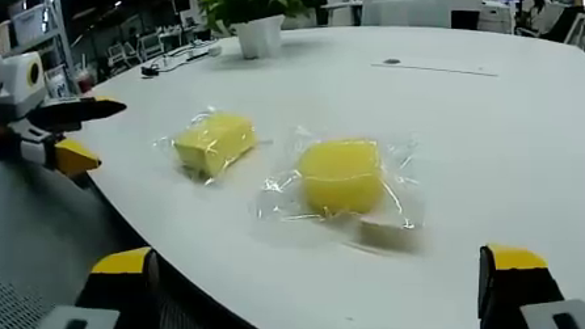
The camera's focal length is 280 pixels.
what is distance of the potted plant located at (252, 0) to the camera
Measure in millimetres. approx. 726 mm
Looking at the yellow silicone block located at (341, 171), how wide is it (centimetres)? approx. 6.6 cm
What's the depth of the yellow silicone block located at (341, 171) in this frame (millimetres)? approx. 231 mm
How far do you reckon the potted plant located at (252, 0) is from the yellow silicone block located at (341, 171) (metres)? approx. 0.681 m
